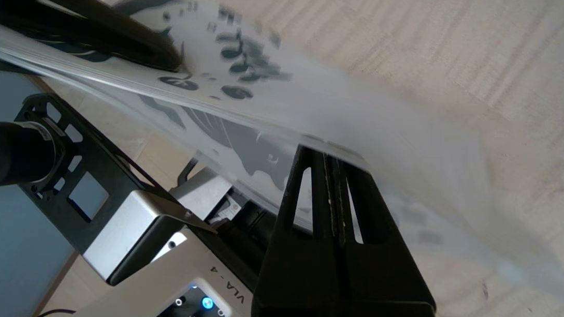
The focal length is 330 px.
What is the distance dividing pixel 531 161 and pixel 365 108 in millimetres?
99

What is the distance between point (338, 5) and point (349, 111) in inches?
2.81

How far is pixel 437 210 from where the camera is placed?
198 mm

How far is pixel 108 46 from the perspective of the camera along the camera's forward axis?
6.85 inches

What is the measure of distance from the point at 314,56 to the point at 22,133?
0.450m

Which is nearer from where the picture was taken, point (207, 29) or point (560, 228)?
point (560, 228)

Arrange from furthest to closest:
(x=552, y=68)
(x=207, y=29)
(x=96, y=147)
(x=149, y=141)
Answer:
(x=149, y=141)
(x=96, y=147)
(x=207, y=29)
(x=552, y=68)

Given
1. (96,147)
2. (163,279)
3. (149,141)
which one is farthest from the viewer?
(149,141)

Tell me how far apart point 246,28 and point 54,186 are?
0.454 metres

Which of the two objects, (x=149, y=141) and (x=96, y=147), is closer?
(x=96, y=147)

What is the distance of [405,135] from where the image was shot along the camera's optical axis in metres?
0.200

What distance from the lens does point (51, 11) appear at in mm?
157

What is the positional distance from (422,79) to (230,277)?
1.216 ft

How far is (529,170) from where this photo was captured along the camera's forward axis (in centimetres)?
18.2

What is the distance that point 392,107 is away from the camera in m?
0.205

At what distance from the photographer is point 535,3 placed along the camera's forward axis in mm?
175

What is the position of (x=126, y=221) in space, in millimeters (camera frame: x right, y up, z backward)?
(-220, -89, -483)

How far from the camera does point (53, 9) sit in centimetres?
15.8

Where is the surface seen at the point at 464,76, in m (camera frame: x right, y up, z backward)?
(0.109, 0.049, -0.191)

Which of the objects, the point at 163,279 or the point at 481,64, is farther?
the point at 163,279

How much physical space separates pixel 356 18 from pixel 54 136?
48.2cm

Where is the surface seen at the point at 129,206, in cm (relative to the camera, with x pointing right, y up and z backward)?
(-21.5, -6.8, -48.1)

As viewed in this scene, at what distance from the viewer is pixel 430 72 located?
198 millimetres
